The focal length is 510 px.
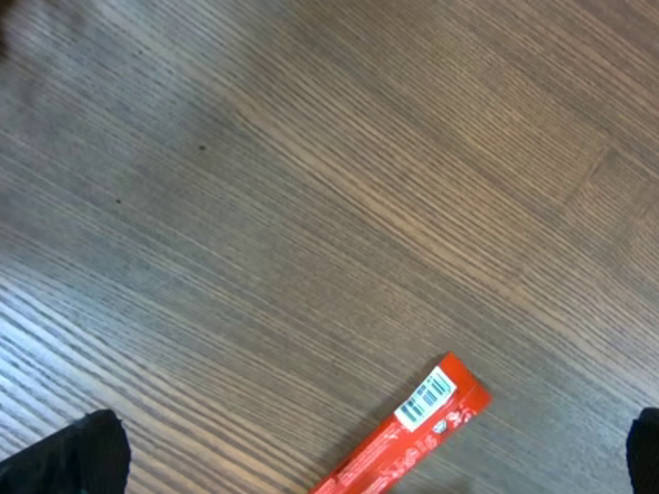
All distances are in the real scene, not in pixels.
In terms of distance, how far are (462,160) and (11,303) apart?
22.4 centimetres

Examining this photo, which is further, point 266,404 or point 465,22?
point 266,404

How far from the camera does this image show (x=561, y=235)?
0.25m

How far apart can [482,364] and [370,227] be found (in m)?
0.09

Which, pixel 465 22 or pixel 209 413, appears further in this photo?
pixel 209 413

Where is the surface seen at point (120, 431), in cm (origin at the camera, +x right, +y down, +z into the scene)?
(-3.9, 3.5, 9.9)

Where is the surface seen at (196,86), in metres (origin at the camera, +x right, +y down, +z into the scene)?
(-0.060, -0.073, 0.240)

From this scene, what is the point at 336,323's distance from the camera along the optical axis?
0.828 ft

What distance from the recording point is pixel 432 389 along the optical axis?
25.1cm

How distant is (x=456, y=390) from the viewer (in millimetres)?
252

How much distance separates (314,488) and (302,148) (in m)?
0.17

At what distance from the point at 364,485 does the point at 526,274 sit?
5.39 inches

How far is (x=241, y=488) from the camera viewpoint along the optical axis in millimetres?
262

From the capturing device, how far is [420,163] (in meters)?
0.24

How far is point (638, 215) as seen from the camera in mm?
247

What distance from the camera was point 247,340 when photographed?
0.25 metres

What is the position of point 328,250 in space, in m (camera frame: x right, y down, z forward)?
(0.000, 0.002, 0.248)

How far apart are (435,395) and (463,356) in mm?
25

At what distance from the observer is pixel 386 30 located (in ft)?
0.78

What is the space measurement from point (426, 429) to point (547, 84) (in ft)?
0.60
